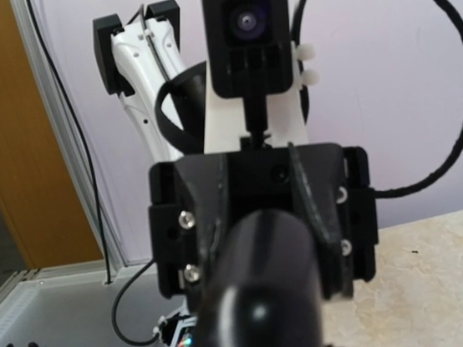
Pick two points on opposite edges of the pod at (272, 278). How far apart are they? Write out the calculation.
Physical size ≈ 2.1 cm
Edge pixels: (211, 278), (318, 278)
Apparent size = 318 - 211 = 107 px
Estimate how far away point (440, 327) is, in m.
0.452
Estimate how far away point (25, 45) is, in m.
0.651
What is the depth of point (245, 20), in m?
0.170
